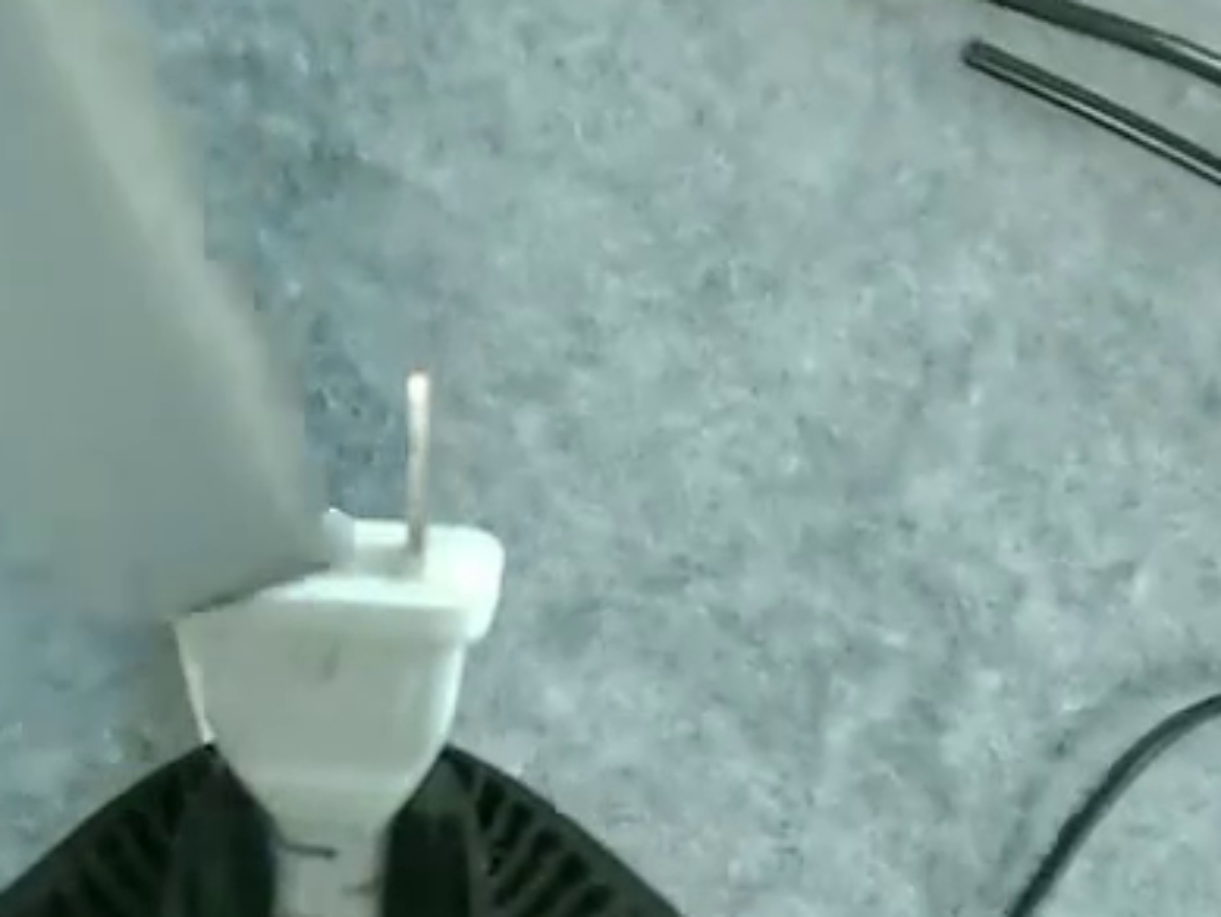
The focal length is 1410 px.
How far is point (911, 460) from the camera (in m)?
0.248
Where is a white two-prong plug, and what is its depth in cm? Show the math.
Position in the image: (324, 676)
Edge pixels: (194, 696), (428, 768)
Size in pixels = sqrt((428 - 194)^2 + (768 - 696)^2) = 245 px
Physical size ≈ 2.1 cm
Distance = focal length * physical size / size in pixels = 1410 * 2.1 / 245 = 12.1 cm
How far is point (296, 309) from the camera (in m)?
0.235
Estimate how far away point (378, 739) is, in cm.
12.3
